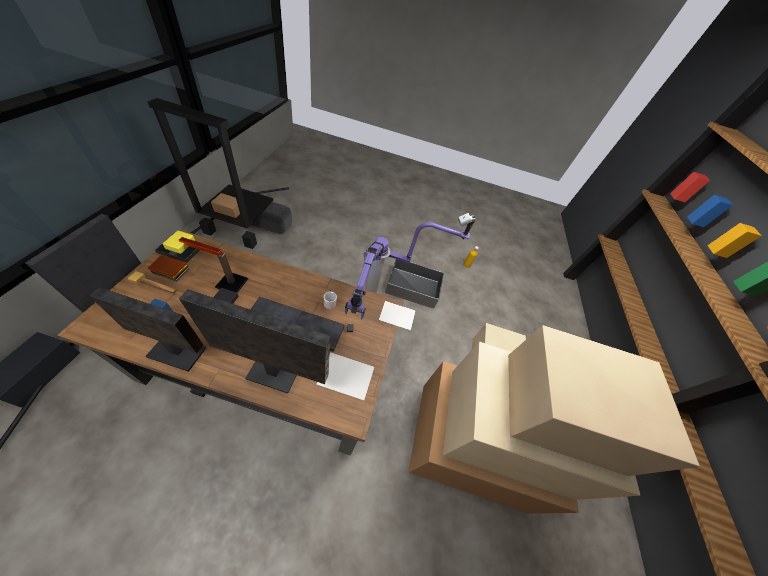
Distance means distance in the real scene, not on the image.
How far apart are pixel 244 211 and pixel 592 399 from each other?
312.6cm

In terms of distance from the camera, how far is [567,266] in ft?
13.399

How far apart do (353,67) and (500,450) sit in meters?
6.181

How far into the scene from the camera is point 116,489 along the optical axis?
186.0cm

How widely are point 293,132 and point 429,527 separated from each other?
5.735 metres

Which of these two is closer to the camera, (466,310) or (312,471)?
(312,471)

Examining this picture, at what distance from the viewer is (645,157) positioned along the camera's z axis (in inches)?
132.92

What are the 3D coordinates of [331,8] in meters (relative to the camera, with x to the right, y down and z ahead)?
(-0.851, -4.531, 4.667)

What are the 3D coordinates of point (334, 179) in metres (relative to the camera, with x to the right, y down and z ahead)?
(-0.761, -1.668, 4.427)

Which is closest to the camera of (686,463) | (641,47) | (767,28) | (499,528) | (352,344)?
(686,463)

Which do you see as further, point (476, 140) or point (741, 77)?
point (476, 140)

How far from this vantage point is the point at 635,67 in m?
4.265

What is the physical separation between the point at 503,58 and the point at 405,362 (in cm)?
501.6

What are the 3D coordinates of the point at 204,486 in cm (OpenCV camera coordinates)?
(-121.1, 134.0, 194.3)

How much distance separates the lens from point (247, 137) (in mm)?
3885

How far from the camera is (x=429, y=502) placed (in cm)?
210.2

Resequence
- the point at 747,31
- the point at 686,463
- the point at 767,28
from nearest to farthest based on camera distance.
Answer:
the point at 686,463 < the point at 767,28 < the point at 747,31

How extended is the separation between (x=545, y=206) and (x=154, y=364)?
5.637 metres

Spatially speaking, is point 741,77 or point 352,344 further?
point 741,77

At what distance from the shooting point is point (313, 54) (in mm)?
5200

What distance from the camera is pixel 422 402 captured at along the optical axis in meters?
2.462

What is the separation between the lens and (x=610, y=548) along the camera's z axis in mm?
2117

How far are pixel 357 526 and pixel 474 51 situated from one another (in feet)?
20.427
